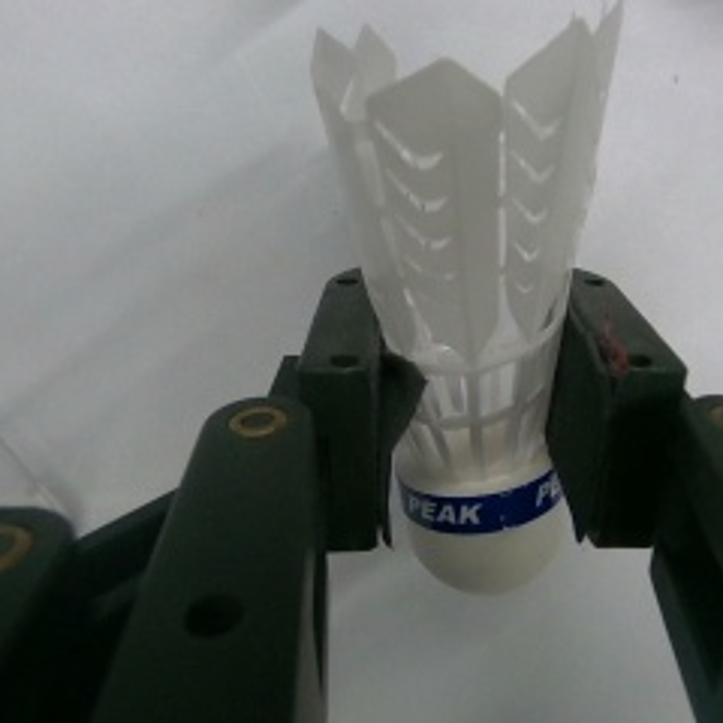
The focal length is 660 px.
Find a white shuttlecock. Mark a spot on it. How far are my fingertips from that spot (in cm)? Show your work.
Where the fingertips would meet: at (460, 334), depth ≈ 10.8 cm
White shuttlecock: at (465, 158), depth ≈ 7.3 cm
Forward = object depth − fingertip depth = 7.3 − 10.8 = -3.5 cm
Right of the fingertips ≈ -0.1 cm
Down from the fingertips ≈ -1.8 cm
Straight-line distance = √(forward² + right² + down²) = √((-3.5)² + (-0.1)² + (-1.8)²) = 3.9 cm
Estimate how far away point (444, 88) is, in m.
0.07
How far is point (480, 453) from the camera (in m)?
0.09
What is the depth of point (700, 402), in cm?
8.1
